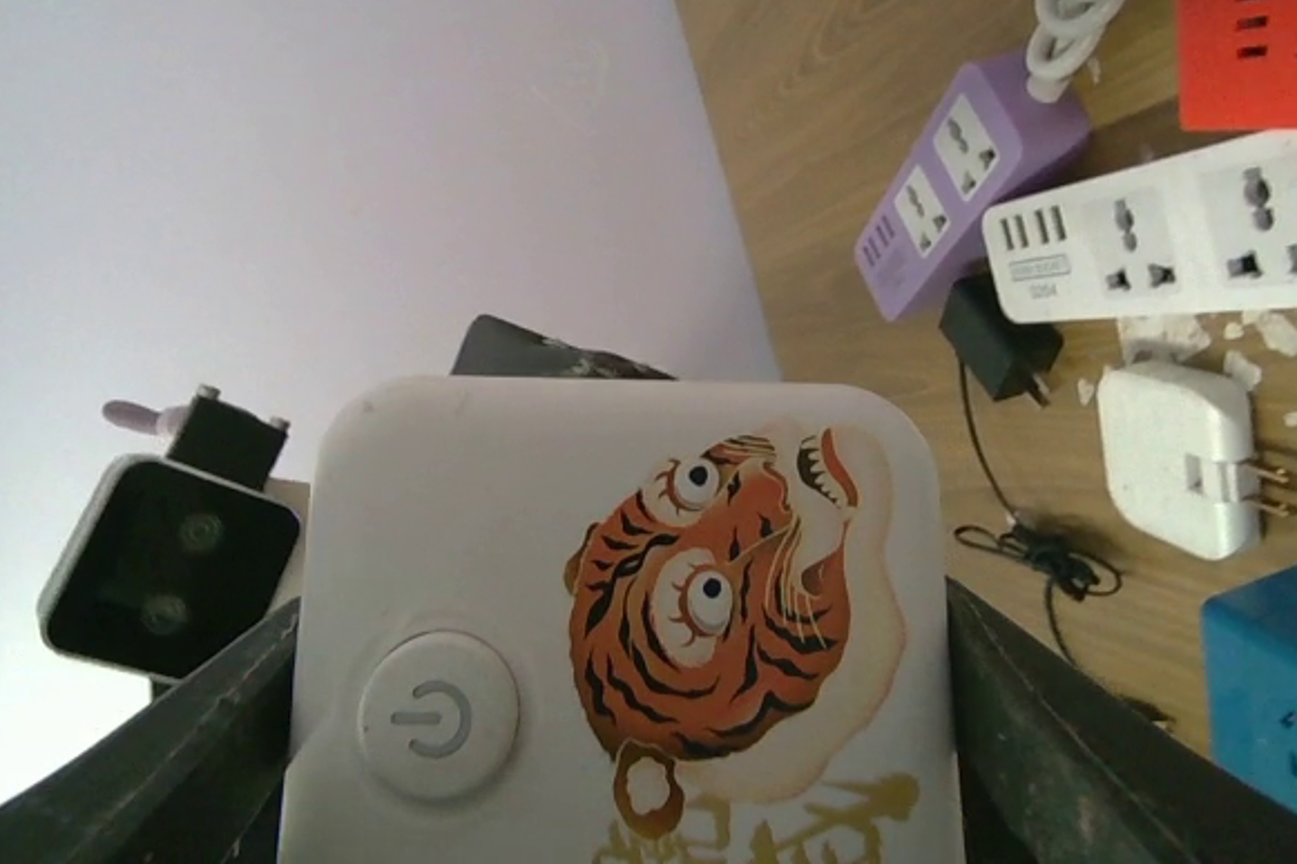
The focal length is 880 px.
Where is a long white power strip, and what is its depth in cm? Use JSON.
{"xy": [1211, 228], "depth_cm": 25.1}
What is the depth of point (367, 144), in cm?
75.4
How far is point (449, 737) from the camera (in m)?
0.07
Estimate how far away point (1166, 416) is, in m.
0.31
